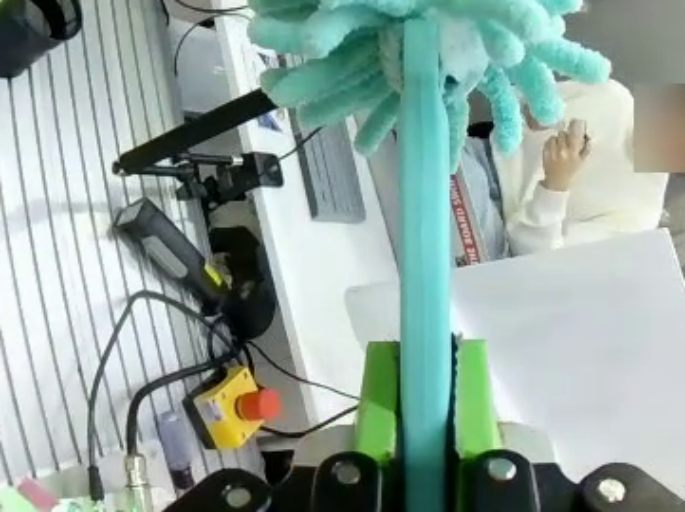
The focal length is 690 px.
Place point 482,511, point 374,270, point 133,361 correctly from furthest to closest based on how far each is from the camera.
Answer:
point 374,270, point 133,361, point 482,511

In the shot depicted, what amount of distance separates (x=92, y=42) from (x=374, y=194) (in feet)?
1.683

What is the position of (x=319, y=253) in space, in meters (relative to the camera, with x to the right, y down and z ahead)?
(-0.031, -0.004, 0.936)

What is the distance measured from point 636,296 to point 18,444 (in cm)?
61.1

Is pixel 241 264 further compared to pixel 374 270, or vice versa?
pixel 374 270

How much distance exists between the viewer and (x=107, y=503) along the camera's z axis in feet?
1.978

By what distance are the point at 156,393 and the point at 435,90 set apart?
0.683 meters

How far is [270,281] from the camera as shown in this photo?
0.898 meters

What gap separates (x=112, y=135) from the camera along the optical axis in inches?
31.66

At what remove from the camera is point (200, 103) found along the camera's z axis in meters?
0.927

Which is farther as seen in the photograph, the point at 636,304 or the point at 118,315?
the point at 118,315

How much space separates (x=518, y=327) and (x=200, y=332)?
15.27 inches

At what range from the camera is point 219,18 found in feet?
2.898

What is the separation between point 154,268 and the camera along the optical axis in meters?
0.808

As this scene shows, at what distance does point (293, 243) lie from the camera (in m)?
0.888

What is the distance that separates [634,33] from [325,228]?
1.708 meters

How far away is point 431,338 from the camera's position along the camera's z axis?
0.411 feet

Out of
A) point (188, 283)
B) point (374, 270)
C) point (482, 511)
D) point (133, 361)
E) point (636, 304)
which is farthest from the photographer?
point (374, 270)

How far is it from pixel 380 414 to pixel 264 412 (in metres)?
0.682

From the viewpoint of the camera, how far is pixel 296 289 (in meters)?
0.875

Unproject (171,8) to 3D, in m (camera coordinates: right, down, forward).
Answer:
(-0.249, -0.357, 0.936)

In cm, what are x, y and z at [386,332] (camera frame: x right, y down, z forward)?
(5.0, 8.8, 78.2)

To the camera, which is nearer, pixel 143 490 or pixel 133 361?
pixel 143 490
